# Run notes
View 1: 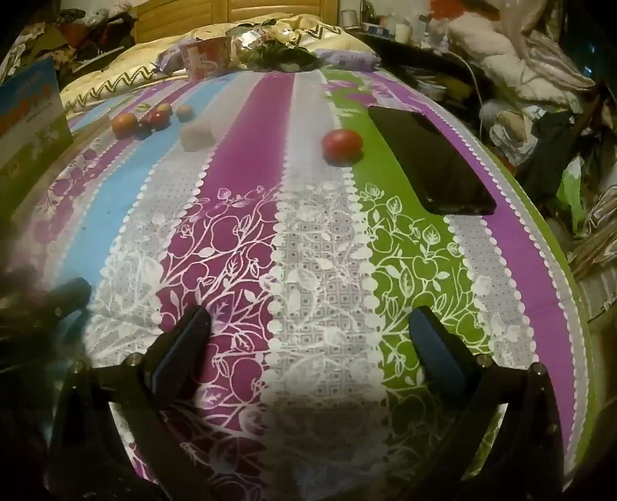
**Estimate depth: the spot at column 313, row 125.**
21.0 cm

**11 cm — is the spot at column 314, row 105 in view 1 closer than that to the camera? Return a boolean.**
False

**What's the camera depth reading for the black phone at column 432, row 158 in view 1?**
17.1 cm

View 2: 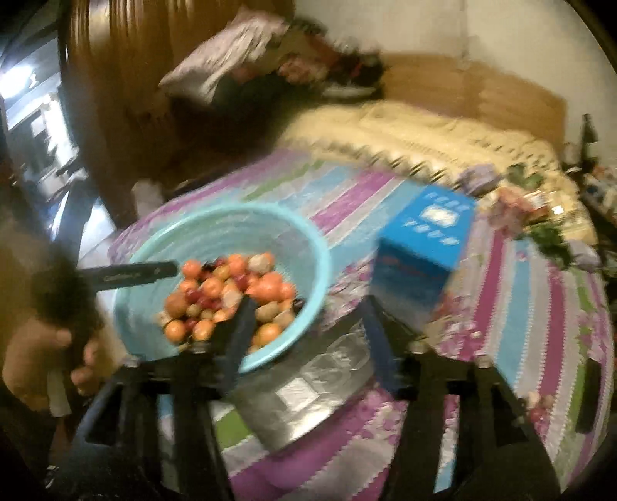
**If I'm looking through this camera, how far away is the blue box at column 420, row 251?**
19.4 cm

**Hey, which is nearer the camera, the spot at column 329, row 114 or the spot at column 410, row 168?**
The spot at column 410, row 168

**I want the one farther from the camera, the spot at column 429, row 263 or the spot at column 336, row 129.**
The spot at column 336, row 129

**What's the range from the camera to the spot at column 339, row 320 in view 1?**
10.0 cm

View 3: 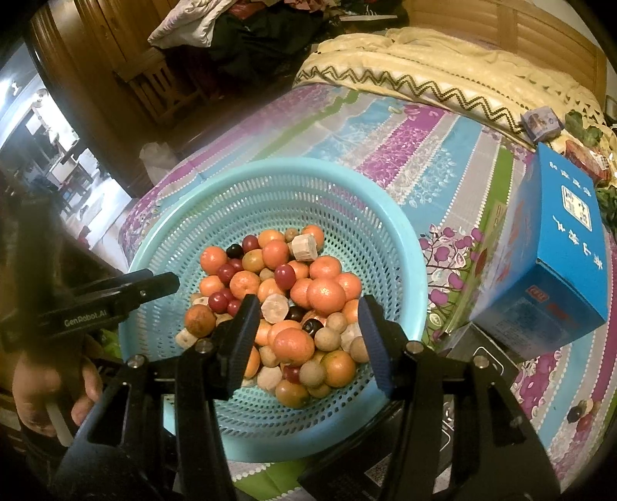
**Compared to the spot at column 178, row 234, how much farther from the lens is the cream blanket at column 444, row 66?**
21.4 cm

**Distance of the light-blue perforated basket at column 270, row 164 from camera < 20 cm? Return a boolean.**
False

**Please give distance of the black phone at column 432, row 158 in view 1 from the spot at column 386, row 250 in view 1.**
11.2 cm

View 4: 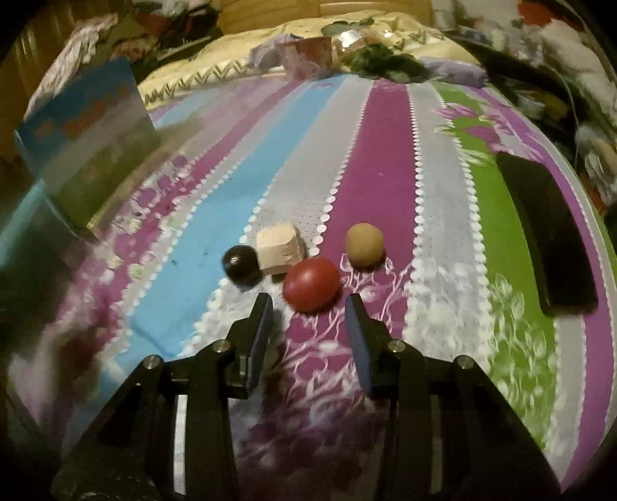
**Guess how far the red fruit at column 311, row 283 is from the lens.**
11.9 cm

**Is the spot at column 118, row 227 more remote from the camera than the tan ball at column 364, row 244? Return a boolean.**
True

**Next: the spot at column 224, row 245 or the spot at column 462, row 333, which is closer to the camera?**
The spot at column 462, row 333

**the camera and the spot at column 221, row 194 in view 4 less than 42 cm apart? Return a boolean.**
True

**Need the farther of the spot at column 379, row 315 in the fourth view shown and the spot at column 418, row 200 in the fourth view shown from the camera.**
The spot at column 418, row 200 in the fourth view shown

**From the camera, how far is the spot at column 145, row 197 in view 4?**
22.0 cm

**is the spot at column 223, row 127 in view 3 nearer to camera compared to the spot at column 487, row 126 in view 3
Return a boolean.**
False

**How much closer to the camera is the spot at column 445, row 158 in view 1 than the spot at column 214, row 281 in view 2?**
22.4 cm

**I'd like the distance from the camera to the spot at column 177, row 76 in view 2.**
90.8 cm

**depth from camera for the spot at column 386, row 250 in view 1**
12.3 cm

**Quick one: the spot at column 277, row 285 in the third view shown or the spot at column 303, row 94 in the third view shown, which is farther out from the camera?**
The spot at column 303, row 94 in the third view shown

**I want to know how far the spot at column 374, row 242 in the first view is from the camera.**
12.6 cm

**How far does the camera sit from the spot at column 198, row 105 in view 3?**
110.6 cm

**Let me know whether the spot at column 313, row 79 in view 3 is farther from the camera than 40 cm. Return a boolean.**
True

